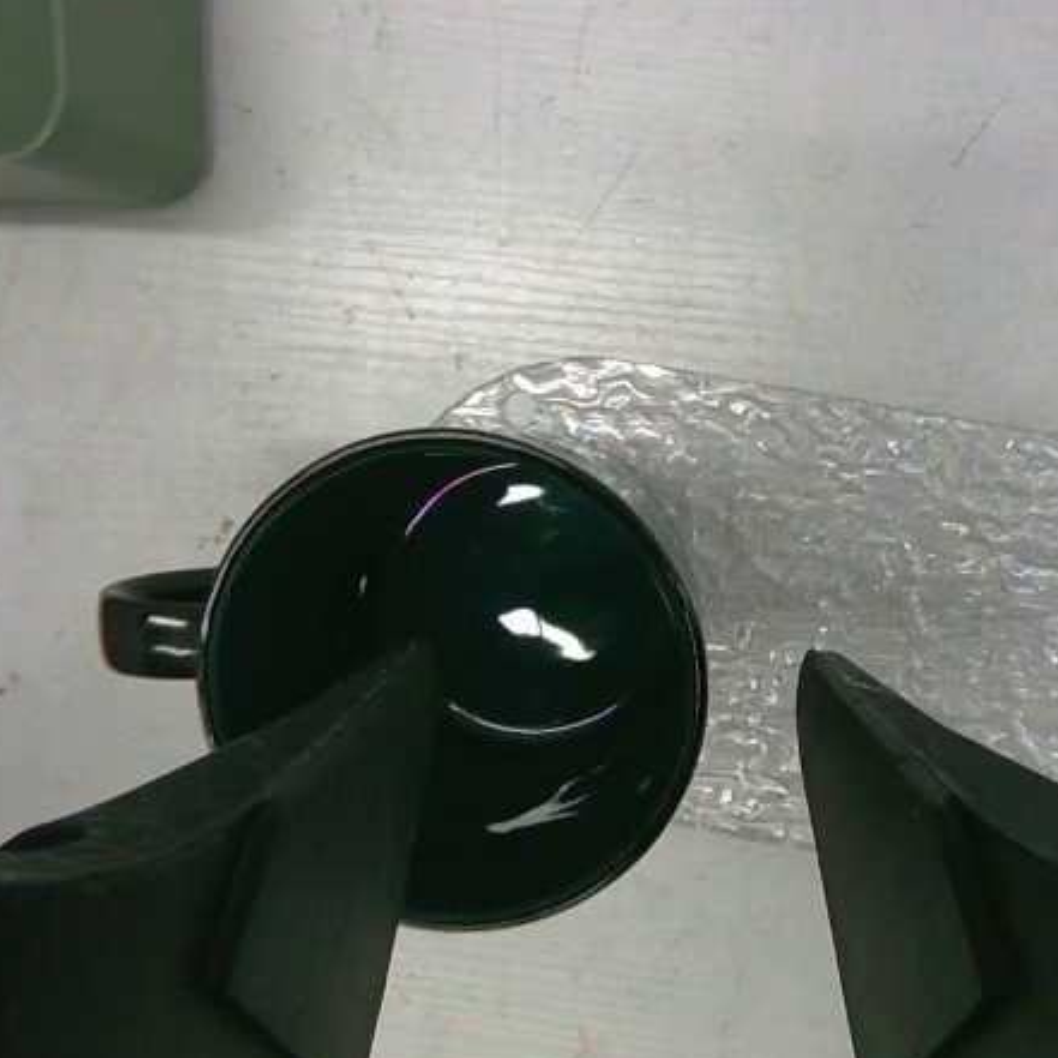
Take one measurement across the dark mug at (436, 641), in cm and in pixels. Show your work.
True size: about 8.6 cm
Edges: (270, 499), (659, 831)
Size in the image = sqrt((659 - 270)^2 + (831 - 499)^2) = 511 px
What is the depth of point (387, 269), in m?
0.237
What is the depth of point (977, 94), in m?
0.220
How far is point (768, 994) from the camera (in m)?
0.261
